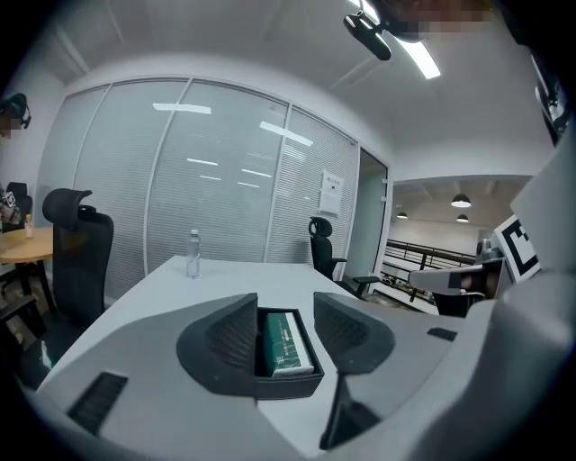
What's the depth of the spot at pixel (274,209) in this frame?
127.1 centimeters
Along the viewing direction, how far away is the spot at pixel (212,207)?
105.3 centimeters
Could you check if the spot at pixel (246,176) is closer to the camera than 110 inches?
yes
